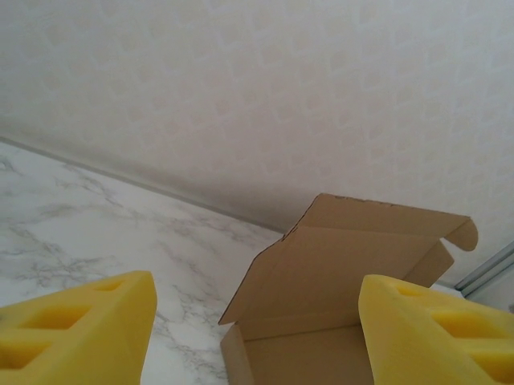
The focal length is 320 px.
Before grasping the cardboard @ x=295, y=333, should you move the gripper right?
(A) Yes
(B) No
A
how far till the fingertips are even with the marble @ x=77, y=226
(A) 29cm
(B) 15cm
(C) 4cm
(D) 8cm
A
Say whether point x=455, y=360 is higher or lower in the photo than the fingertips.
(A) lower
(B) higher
A
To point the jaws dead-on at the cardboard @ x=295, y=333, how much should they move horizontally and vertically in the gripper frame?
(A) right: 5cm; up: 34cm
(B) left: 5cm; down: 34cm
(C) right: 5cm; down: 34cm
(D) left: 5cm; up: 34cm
C
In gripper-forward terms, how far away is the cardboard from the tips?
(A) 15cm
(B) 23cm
B
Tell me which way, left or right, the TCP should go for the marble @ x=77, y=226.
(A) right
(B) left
B
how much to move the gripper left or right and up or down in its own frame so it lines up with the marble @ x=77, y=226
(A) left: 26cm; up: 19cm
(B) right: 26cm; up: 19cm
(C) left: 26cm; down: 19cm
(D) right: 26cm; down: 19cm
C
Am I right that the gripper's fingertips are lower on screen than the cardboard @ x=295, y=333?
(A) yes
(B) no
B
